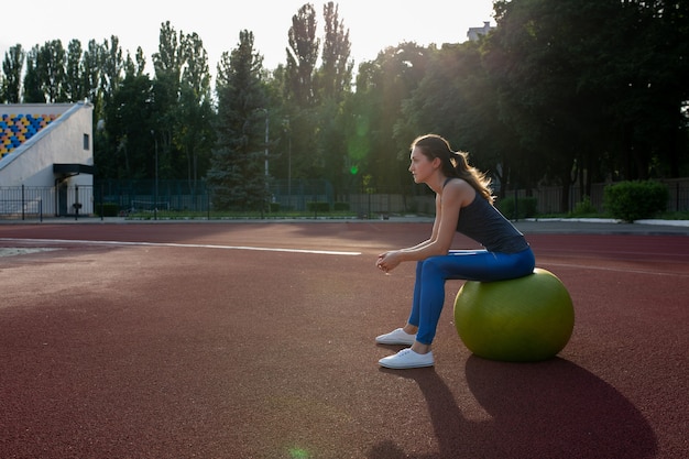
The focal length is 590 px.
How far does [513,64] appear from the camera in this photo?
3366 centimetres

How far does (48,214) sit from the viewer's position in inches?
1533

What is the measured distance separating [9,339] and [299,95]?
67.3 m

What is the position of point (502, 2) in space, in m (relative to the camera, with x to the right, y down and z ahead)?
(9.95, -14.28, 36.94)

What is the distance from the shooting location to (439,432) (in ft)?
10.4

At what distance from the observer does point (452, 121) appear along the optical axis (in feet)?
132

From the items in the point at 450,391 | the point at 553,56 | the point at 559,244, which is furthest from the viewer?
the point at 553,56

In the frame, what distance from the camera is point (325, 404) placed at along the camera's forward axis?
3621mm

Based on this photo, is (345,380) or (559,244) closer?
(345,380)

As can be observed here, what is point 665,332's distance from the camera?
5.50 m

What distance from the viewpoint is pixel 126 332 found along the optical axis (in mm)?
5602

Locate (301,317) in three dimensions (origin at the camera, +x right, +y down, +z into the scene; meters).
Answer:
(-0.47, 0.95, 6.34)

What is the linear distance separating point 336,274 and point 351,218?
2548 centimetres

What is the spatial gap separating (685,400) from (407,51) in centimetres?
5206

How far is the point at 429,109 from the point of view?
41469 mm

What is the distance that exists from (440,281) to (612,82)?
92.2 feet

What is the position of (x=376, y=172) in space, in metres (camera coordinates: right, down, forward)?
(3.46, -6.09, 62.44)

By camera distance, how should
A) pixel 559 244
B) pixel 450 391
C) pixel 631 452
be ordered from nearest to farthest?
1. pixel 631 452
2. pixel 450 391
3. pixel 559 244

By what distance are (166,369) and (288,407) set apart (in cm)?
131

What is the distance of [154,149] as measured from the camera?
210ft

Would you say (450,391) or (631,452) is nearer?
(631,452)

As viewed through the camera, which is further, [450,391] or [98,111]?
[98,111]

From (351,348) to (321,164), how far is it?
60.5 meters
